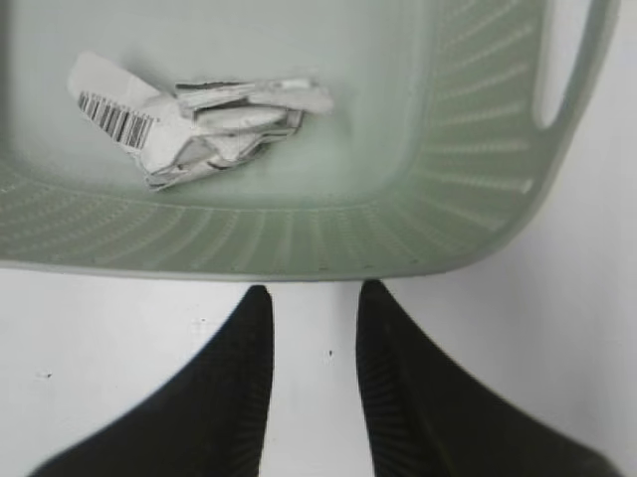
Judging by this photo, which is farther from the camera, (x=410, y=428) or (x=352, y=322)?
(x=352, y=322)

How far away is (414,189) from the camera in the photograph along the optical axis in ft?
0.670

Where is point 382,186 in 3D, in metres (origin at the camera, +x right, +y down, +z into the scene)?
(0.026, -0.015, 0.205)

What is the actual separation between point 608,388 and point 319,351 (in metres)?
0.127

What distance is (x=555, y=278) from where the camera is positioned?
21.0 centimetres

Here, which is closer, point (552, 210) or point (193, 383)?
point (193, 383)

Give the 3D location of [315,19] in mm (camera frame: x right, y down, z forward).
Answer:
(-2, -80, 195)

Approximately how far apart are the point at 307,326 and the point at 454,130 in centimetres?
10.3

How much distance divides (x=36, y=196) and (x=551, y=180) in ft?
0.682

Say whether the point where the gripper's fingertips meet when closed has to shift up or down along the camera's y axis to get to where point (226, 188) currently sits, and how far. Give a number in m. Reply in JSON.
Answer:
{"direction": "up", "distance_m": 0.039}

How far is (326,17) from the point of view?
0.640 ft

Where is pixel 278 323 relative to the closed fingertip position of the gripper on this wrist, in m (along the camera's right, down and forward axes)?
(-0.017, 0.018, 0.088)

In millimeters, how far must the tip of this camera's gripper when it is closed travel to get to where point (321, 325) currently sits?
91

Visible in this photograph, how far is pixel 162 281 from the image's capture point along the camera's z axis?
20.6 cm

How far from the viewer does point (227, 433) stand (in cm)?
6.6

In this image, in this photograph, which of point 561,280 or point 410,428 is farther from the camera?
point 561,280

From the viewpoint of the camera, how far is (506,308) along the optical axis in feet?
0.692

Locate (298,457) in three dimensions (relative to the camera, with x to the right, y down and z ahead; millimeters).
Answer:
(-10, 104, 215)

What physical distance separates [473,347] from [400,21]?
0.140 meters

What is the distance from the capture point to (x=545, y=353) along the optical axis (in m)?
0.213

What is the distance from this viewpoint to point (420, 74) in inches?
7.89

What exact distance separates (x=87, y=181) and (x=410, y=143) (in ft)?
0.436

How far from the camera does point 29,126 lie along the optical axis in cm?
19.7

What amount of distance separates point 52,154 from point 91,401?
10.5cm

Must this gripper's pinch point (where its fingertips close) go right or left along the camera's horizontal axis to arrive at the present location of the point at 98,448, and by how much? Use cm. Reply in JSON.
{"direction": "left", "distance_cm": 2.6}
